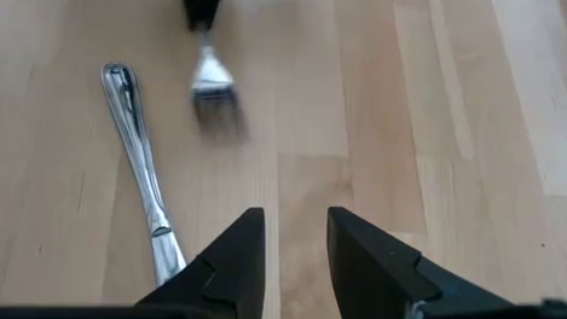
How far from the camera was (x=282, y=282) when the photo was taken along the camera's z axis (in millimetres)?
215

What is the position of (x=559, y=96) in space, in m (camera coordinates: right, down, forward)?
(0.214, -0.049, 0.319)

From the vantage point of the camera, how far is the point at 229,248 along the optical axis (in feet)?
0.257

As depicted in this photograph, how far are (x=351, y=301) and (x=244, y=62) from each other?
20.8cm

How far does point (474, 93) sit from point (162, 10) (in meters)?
0.235

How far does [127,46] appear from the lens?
250mm

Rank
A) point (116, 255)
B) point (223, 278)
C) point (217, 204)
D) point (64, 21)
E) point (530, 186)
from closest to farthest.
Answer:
1. point (223, 278)
2. point (116, 255)
3. point (217, 204)
4. point (64, 21)
5. point (530, 186)

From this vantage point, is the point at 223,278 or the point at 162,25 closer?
the point at 223,278

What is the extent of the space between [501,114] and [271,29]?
0.590ft

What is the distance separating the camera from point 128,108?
0.756ft

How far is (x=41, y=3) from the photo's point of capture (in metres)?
0.249

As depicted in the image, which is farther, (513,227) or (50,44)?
(513,227)

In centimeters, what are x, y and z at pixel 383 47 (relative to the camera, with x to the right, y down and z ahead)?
(7.4, -8.3, 29.9)

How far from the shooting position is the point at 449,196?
26.1 centimetres

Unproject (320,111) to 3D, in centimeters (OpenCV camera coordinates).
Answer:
(2.4, -3.2, 26.4)

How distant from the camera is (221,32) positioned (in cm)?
27.1

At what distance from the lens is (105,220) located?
205mm

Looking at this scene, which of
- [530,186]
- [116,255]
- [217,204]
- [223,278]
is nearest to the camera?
[223,278]

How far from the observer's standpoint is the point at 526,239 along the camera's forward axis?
0.261 meters

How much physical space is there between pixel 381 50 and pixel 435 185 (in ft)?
0.354

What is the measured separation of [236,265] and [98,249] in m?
0.158

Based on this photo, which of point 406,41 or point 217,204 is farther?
point 406,41

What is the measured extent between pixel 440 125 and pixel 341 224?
21.5cm
